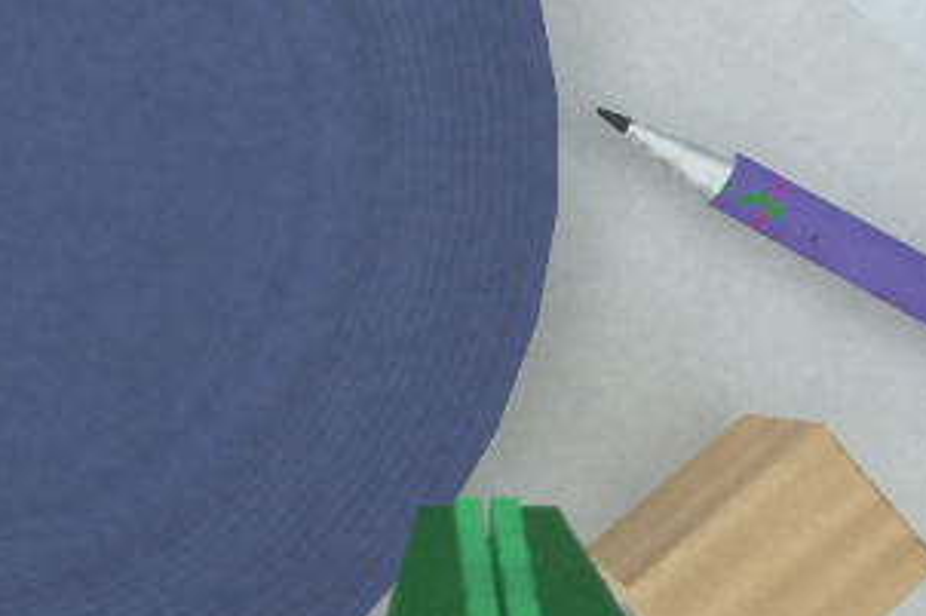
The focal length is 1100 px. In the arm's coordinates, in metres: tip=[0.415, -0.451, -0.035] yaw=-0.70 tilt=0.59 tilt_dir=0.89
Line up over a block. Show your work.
Block: at (761, 562)
Where the gripper would land: (443, 487)
Error right in the image ≈ 0.039 m
Error up in the image ≈ -0.008 m
Image right, in the arm's axes = (cos(yaw), sin(yaw)) = (cos(-0.70), sin(-0.70)) = (0.765, -0.644)
Image up, in the arm's axes = (-sin(yaw), cos(yaw)) = (0.644, 0.765)
Move = error right · image right + error up · image up = 0.039 · (0.765, -0.644) + (-0.008) · (0.644, 0.765) = (0.025, -0.031) m
Target = tip + move = (0.415, -0.451) + (0.025, -0.031) = (0.440, -0.482) m
Distance to move = √(0.025² + (-0.031)²) = 0.040 m
Lined up already (within 0.02 m)? 0.040 ≥ 0.02, so no
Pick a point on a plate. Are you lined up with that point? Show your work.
Plate: at (16, 185)
Where the gripper would land: (443, 487)
Error right in the image ≈ -0.068 m
Error up in the image ≈ 0.046 m
Image right, in the arm's axes = (cos(yaw), sin(yaw)) = (cos(-0.70), sin(-0.70)) = (0.765, -0.644)
Image up, in the arm's axes = (-sin(yaw), cos(yaw)) = (0.644, 0.765)
Move = error right · image right + error up · image up = -0.068 · (0.765, -0.644) + 0.046 · (0.644, 0.765) = (-0.022, 0.079) m
Target = tip + move = (0.415, -0.451) + (-0.022, 0.079) = (0.393, -0.372) m
Distance to move = √((-0.022)² + 0.079²) = 0.082 m
Lined up (within 0.02 m)? 0.082 ≥ 0.02, so no
